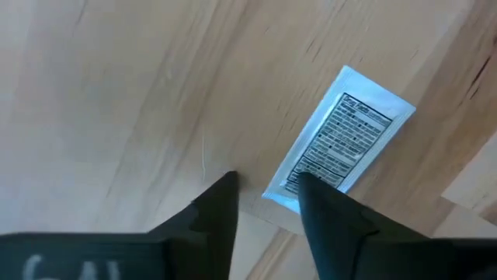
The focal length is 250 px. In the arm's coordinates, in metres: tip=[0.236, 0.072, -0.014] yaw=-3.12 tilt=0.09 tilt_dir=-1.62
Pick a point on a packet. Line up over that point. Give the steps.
Packet: pixel (341, 140)
Where the gripper would land: (273, 186)
Error right in the image ≈ 0.023 m
Error up in the image ≈ 0.025 m
Image right, in the arm's axes = (cos(yaw), sin(yaw)) = (cos(-3.12), sin(-3.12)) = (-1.000, -0.022)
Image up, in the arm's axes = (-sin(yaw), cos(yaw)) = (0.022, -1.000)
Move = error right × image right + error up × image up = 0.023 × (-1.000, -0.022) + 0.025 × (0.022, -1.000) = (-0.022, -0.026) m
Target = tip + move = (0.236, 0.072) + (-0.022, -0.026) = (0.214, 0.046) m
Distance to move = √((-0.022)² + (-0.026)²) = 0.034 m
Lined up to begin with (within 0.02 m)? 0.034 ≥ 0.02, so no
